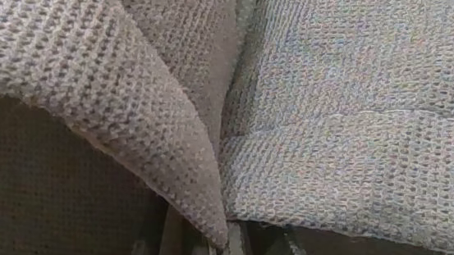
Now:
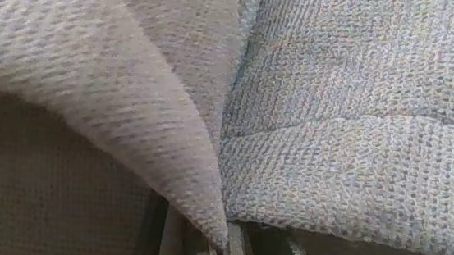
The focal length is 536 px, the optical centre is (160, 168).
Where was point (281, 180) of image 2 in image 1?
moved
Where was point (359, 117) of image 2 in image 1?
moved
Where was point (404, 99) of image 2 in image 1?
moved
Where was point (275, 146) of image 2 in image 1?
moved
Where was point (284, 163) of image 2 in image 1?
moved
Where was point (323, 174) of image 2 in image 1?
moved
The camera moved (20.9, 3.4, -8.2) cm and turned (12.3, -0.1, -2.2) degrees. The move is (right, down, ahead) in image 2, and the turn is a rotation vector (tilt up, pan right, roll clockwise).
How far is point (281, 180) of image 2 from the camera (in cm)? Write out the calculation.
In image 1: it moved, so can't triangulate
Depth ≈ 11.1 cm
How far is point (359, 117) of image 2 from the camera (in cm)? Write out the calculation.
In image 1: it moved, so can't triangulate
Depth ≈ 11.3 cm
